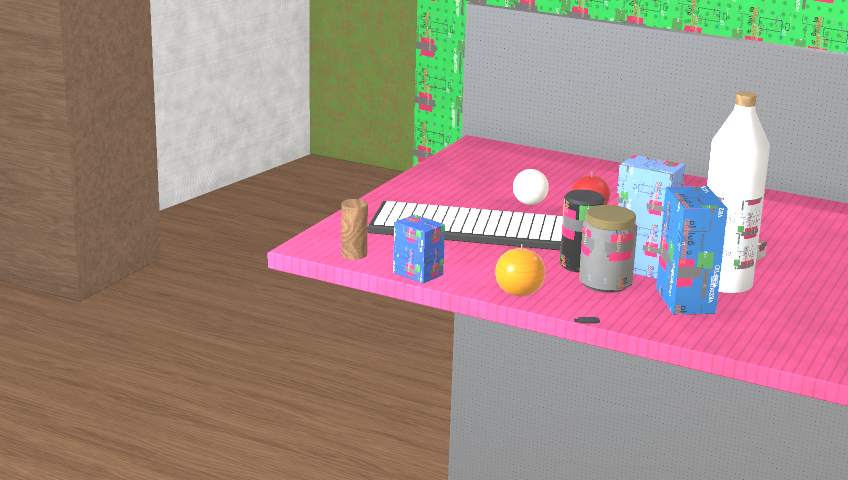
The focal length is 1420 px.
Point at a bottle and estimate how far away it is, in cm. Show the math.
Position in the image: (740, 189)
Endpoints: (724, 291), (746, 91)
Apparent size = sqrt((746 - 724)**2 + (291 - 91)**2) = 201 px
Real size ~ 31.7 cm
Depth = focal length * real size / apparent size = 1420 * 31.7 / 201 = 224.0 cm
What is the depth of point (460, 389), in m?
3.172
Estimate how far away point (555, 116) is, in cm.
284.8
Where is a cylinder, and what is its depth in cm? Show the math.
Position in the image: (354, 229)
Endpoints: (354, 199), (354, 259)
Apparent size = 259 - 199 = 60 px
Real size ~ 9.9 cm
Depth = focal length * real size / apparent size = 1420 * 9.9 / 60 = 234.3 cm
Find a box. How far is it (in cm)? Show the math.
Position in the image: (419, 248)
Endpoints: (418, 281), (419, 216)
Apparent size = sqrt((419 - 418)**2 + (281 - 216)**2) = 65 px
Real size ~ 10.3 cm
Depth = focal length * real size / apparent size = 1420 * 10.3 / 65 = 225.0 cm
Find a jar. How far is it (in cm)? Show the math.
Position in the image: (608, 248)
Endpoints: (605, 292), (611, 205)
Apparent size = sqrt((611 - 605)**2 + (292 - 205)**2) = 87 px
Real size ~ 13.6 cm
Depth = focal length * real size / apparent size = 1420 * 13.6 / 87 = 222.0 cm
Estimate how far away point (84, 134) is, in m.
4.077
